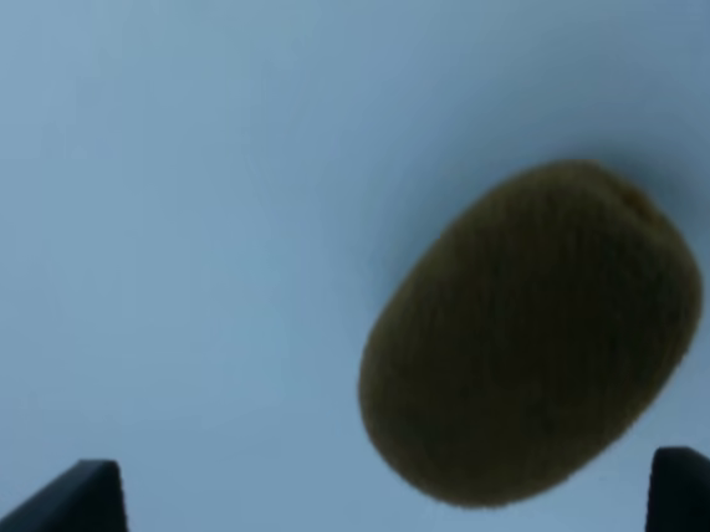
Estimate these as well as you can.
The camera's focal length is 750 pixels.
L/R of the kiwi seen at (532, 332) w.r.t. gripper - Right.
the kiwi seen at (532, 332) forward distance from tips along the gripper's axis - 2.9 cm.
